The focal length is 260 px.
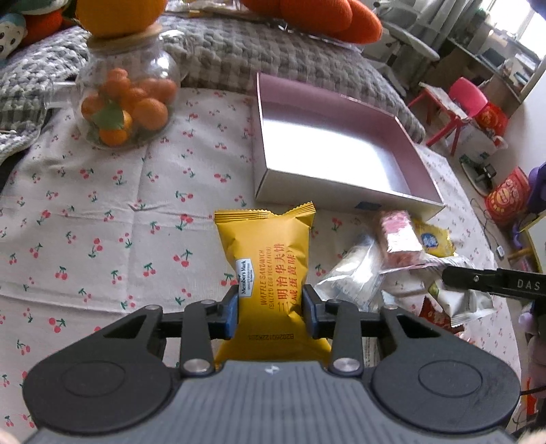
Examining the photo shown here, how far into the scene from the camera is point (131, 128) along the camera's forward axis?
0.768ft

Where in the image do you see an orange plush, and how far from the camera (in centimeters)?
[314, 15], 34.0 centimeters

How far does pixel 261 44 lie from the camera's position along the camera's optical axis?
32.4 centimetres

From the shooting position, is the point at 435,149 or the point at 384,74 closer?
the point at 435,149

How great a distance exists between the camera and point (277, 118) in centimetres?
32.8

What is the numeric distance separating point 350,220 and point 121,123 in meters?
0.27

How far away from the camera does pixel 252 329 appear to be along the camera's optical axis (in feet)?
0.41

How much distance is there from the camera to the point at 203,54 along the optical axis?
292mm

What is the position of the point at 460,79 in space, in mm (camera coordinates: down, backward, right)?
(-998, -1079, 1241)

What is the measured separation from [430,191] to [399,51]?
1.95 metres

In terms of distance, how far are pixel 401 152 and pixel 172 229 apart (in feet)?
1.18

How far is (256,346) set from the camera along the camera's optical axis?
12.1cm

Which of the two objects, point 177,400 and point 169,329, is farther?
point 169,329

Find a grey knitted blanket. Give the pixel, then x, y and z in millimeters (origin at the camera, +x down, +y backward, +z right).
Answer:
(239,54), at (-264, -310, -47)

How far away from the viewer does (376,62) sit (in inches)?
58.47

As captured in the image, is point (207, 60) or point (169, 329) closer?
point (169, 329)

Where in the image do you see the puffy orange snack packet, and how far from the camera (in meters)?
[264,273], 0.137 meters

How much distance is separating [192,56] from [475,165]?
182.1 centimetres

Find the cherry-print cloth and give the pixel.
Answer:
(102, 212)

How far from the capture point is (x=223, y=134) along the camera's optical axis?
0.29m

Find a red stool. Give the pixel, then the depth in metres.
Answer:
[454,102], 1.188 metres

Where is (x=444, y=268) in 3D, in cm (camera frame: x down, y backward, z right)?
(3.2, -18.0, 15.0)
